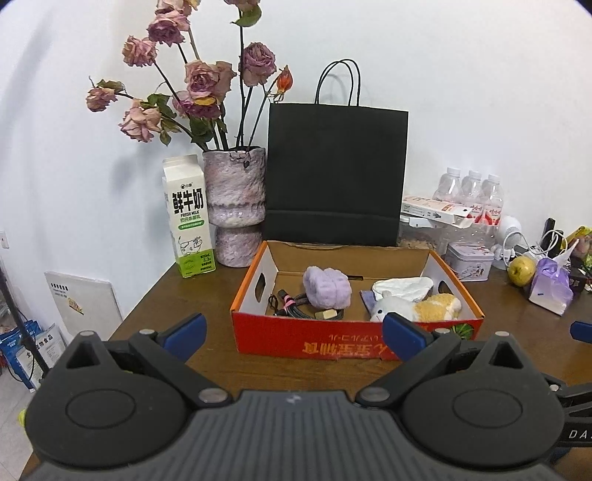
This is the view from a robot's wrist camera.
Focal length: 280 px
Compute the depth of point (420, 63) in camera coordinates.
47.3 cm
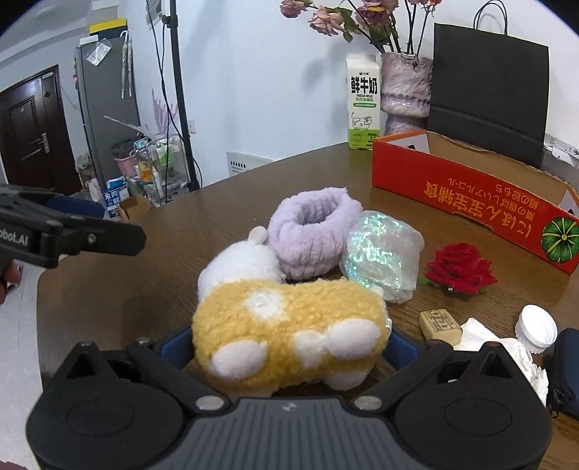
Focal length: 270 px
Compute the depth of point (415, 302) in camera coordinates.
19.4 cm
